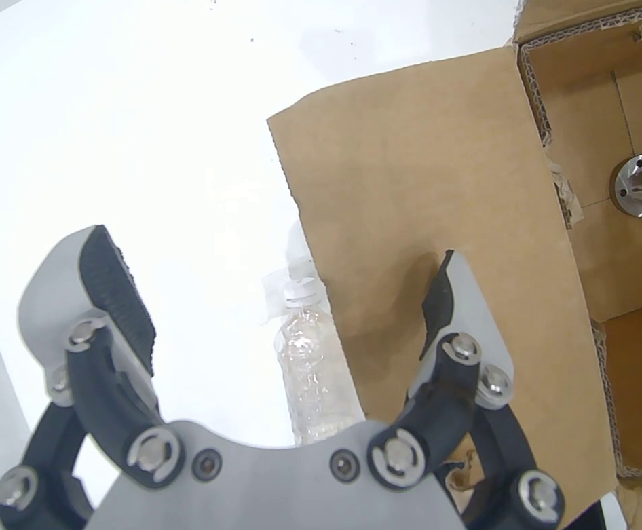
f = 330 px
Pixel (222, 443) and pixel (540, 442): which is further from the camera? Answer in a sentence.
Pixel (540, 442) sits farther back.

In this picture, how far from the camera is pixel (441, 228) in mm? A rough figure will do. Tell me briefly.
Roughly 139 mm from the viewpoint.

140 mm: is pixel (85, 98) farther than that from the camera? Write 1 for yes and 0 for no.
1

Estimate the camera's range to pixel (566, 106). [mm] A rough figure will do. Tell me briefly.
Estimated at 296 mm.

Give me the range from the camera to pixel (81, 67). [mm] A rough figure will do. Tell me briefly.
Somewhere near 286 mm.

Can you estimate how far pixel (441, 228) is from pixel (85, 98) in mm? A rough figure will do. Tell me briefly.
Around 367 mm.

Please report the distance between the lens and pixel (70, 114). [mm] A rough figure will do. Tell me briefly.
294 mm from the camera.

